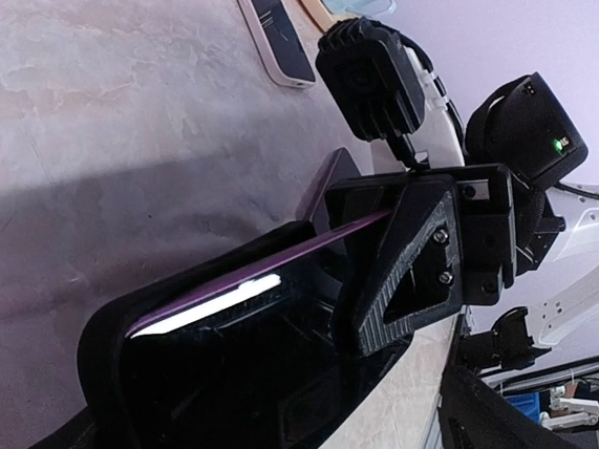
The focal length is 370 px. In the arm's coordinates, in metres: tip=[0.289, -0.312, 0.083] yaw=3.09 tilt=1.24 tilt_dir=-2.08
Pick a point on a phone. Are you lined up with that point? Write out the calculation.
Phone: pixel (273, 31)
Spot straight below the gripper: (285, 394)
Gap right in the image ≈ 0.051 m (as if seen from straight overhead; perspective puts the point's pixel left of the landing spot)
Gap up in the image ≈ 0.299 m
Image right, in the arm's axes = (cos(yaw), sin(yaw)) = (cos(3.09), sin(3.09)) = (-0.999, 0.052)
Image up, in the arm's axes = (-sin(yaw), cos(yaw)) = (-0.052, -0.999)
Move = gap right × image right + gap up × image up = 0.051 × (-0.999, 0.052) + 0.299 × (-0.052, -0.999) = (-0.066, -0.296) m
Goal = tip + move = (0.289, -0.312) + (-0.066, -0.296) = (0.223, -0.608) m
Length of the move = √((-0.066)² + (-0.296)²) = 0.303 m
Lined up (within 0.02 m)? 0.303 ≥ 0.02, so no
